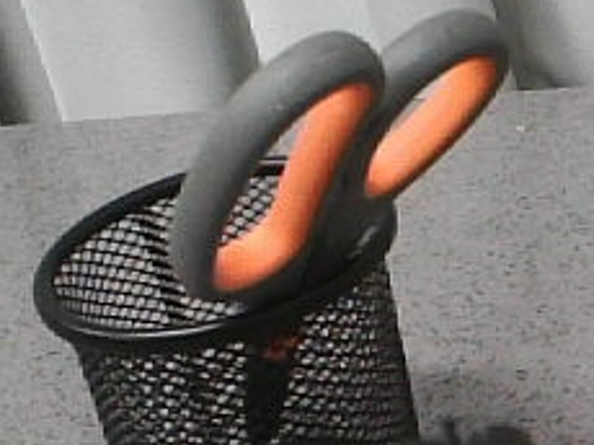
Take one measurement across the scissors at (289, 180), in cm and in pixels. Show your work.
Physical span: about 7.1 cm
Edge pixels: (191, 293), (431, 18)
Span in the image = sqrt((431 - 191)^2 + (293 - 18)^2) = 365 px
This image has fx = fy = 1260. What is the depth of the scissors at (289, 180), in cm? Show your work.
Distance = focal length * physical span / span in the image = 1260 * 7.1 / 365 = 24.5 cm
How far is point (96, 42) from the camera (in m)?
0.674
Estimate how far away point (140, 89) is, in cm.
68.4
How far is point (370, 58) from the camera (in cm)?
22.3
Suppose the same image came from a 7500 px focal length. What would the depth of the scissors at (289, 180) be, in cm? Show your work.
Distance = focal length * physical span / span in the image = 7500 * 7.1 / 365 = 145.9 cm
